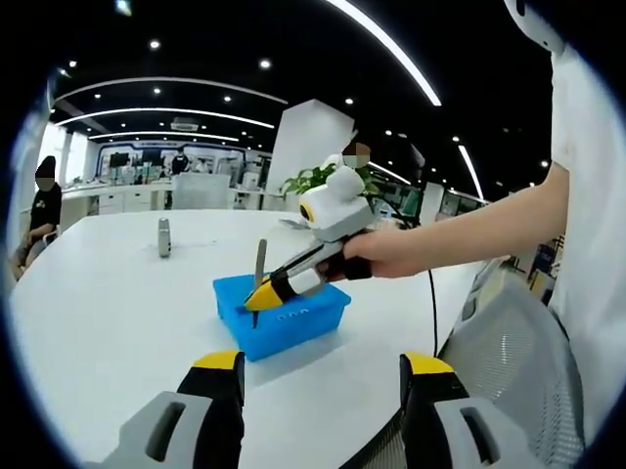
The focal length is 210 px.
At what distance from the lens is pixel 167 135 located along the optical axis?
130.04 inches

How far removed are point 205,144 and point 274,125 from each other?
5.901 feet

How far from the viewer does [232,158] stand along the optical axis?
4.399 metres

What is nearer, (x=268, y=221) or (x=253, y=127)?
(x=268, y=221)

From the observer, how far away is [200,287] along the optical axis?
0.318 metres

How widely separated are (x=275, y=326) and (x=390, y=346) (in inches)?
7.16

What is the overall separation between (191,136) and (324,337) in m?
5.617

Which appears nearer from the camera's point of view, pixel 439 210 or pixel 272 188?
pixel 272 188

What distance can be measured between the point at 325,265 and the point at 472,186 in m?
5.612

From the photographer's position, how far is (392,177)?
4.399m

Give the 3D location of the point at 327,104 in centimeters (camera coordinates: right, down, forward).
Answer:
(4.2, -243.7, 269.7)

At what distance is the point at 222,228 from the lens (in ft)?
2.272

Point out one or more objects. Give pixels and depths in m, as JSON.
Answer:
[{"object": "blue plastic container", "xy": [294, 327], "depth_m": 0.230}]

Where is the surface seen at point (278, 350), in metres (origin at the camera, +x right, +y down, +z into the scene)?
(-0.056, 0.116, 0.226)

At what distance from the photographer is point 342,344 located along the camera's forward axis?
271 mm

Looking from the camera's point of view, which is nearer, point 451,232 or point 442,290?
point 451,232

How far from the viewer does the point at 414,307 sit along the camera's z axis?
1.361 feet

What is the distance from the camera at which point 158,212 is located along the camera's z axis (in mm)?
739
